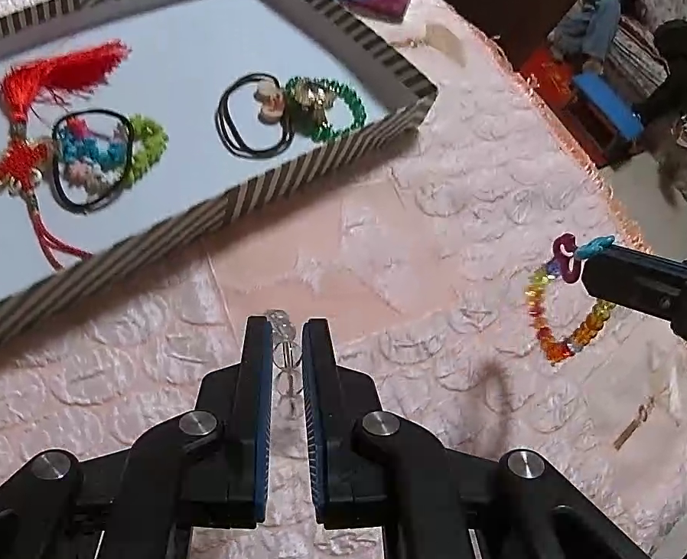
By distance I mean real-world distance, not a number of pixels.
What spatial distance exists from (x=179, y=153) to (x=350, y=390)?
224 millimetres

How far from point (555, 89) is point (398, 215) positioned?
2.09 m

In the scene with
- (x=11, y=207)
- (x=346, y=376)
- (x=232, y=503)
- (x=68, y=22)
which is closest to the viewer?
(x=232, y=503)

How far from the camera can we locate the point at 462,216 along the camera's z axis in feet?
1.04

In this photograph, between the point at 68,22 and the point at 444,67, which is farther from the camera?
the point at 444,67

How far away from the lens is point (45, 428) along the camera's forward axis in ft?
0.59

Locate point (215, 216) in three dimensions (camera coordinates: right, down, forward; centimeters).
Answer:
(-6.7, -3.3, 23.8)

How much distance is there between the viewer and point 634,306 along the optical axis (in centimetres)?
16.8

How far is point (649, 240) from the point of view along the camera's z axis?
5.584ft

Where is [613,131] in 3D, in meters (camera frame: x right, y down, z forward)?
(1.209, -0.598, 1.753)

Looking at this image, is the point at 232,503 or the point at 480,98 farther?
the point at 480,98

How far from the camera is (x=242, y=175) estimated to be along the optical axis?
0.28 meters

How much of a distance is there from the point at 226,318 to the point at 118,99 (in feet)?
0.56

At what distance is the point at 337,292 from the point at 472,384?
9.4 centimetres

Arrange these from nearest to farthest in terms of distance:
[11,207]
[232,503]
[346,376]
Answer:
1. [232,503]
2. [346,376]
3. [11,207]

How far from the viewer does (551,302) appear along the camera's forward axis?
0.30 meters

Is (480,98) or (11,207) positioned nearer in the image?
(11,207)

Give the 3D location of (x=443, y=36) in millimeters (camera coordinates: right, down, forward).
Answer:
(107, -240, 424)

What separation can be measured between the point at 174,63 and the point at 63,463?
1.027 ft

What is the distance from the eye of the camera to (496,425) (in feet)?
0.82

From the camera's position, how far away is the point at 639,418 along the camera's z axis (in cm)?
28.3

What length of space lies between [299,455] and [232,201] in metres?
0.13

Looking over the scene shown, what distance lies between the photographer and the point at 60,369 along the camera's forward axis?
0.640 feet
